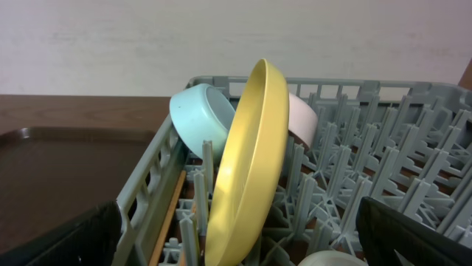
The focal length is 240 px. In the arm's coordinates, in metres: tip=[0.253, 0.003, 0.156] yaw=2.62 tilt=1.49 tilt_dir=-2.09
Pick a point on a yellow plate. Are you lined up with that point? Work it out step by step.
Yellow plate: pixel (251, 162)
Spot straight below the gripper: below the picture
Offset right in the picture ≈ 0.010 m
Offset up in the picture ≈ 0.047 m
Picture right, in the arm's axes = (cos(yaw), sin(yaw)) = (cos(2.62), sin(2.62)) = (-0.867, 0.498)
Picture up, in the arm's axes = (-sin(yaw), cos(yaw)) = (-0.498, -0.867)
Move = offset right × picture right + offset up × picture up = 0.010 × (-0.867, 0.498) + 0.047 × (-0.498, -0.867) = (-0.032, -0.036) m
Target = tip + move = (0.253, 0.003) + (-0.032, -0.036) = (0.221, -0.033) m
Length of the move = √((-0.032)² + (-0.036)²) = 0.048 m
Lined up (within 0.02 m)? 0.048 ≥ 0.02, so no
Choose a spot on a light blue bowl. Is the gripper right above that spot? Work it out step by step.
Light blue bowl: pixel (199, 117)
Spot straight below the gripper: below the picture
Offset right in the picture ≈ -0.045 m
Offset up in the picture ≈ 0.204 m
Picture right, in the arm's axes = (cos(yaw), sin(yaw)) = (cos(2.62), sin(2.62)) = (-0.867, 0.498)
Picture up, in the arm's axes = (-sin(yaw), cos(yaw)) = (-0.498, -0.867)
Move = offset right × picture right + offset up × picture up = -0.045 × (-0.867, 0.498) + 0.204 × (-0.498, -0.867) = (-0.063, -0.199) m
Target = tip + move = (0.253, 0.003) + (-0.063, -0.199) = (0.190, -0.196) m
Length of the move = √((-0.063)² + (-0.199)²) = 0.209 m
Lined up (within 0.02 m)? 0.209 ≥ 0.02, so no
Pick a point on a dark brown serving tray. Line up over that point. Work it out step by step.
Dark brown serving tray: pixel (60, 177)
Spot straight below the gripper: below the picture
Offset right in the picture ≈ -0.262 m
Offset up in the picture ≈ 0.209 m
Picture right, in the arm's axes = (cos(yaw), sin(yaw)) = (cos(2.62), sin(2.62)) = (-0.867, 0.498)
Picture up, in the arm's axes = (-sin(yaw), cos(yaw)) = (-0.498, -0.867)
Move = offset right × picture right + offset up × picture up = -0.262 × (-0.867, 0.498) + 0.209 × (-0.498, -0.867) = (0.123, -0.312) m
Target = tip + move = (0.253, 0.003) + (0.123, -0.312) = (0.376, -0.309) m
Length of the move = √(0.123² + (-0.312)²) = 0.335 m
Lined up to begin with (within 0.02 m)? 0.335 ≥ 0.02, so no
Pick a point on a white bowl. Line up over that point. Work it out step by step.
White bowl: pixel (304, 117)
Spot straight below the gripper: below the picture
Offset right in the picture ≈ 0.093 m
Offset up in the picture ≈ 0.224 m
Picture right, in the arm's axes = (cos(yaw), sin(yaw)) = (cos(2.62), sin(2.62)) = (-0.867, 0.498)
Picture up, in the arm's axes = (-sin(yaw), cos(yaw)) = (-0.498, -0.867)
Move = offset right × picture right + offset up × picture up = 0.093 × (-0.867, 0.498) + 0.224 × (-0.498, -0.867) = (-0.192, -0.148) m
Target = tip + move = (0.253, 0.003) + (-0.192, -0.148) = (0.061, -0.145) m
Length of the move = √((-0.192)² + (-0.148)²) = 0.242 m
Lined up to begin with (within 0.02 m)? 0.242 ≥ 0.02, so no
